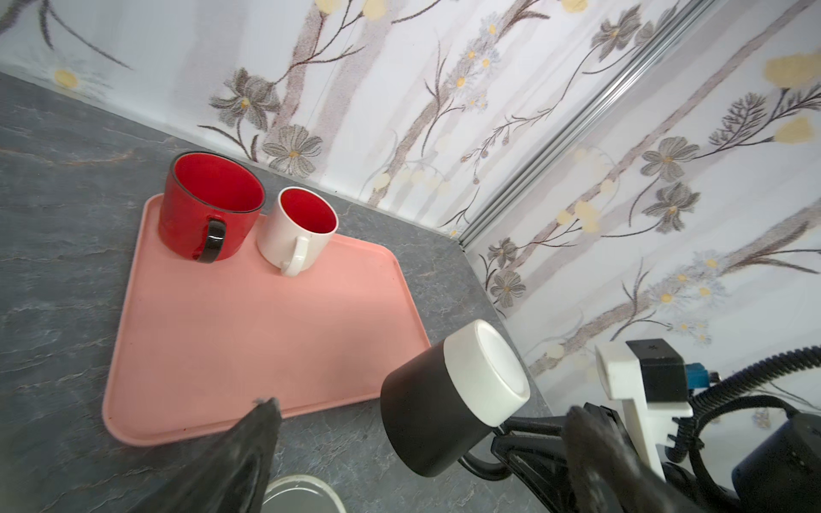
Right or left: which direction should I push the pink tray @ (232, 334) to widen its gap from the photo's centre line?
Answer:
Left
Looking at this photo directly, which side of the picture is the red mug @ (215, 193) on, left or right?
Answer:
Left
